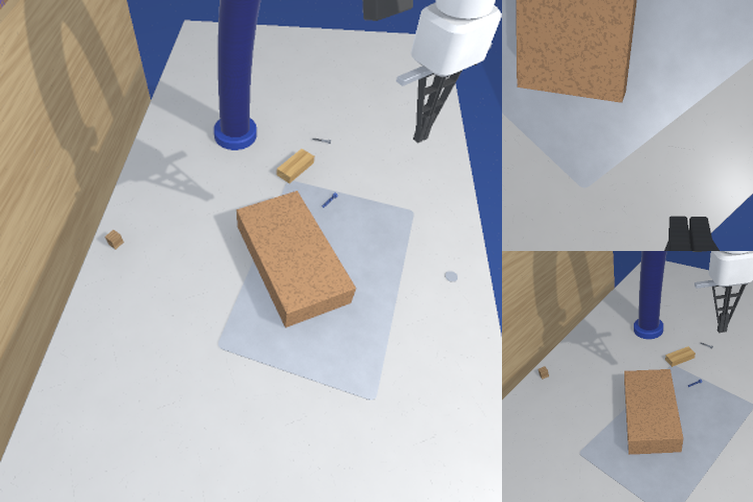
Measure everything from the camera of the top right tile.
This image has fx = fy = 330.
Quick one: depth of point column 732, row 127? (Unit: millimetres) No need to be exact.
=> Its depth is about 421 mm.
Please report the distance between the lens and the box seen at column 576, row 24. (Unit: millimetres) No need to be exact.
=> It's about 345 mm away.
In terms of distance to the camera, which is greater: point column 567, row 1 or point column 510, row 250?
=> It's point column 510, row 250.
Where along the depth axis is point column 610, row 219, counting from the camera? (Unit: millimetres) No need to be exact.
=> 485 mm or so.
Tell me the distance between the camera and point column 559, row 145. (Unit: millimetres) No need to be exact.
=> That's 449 mm.
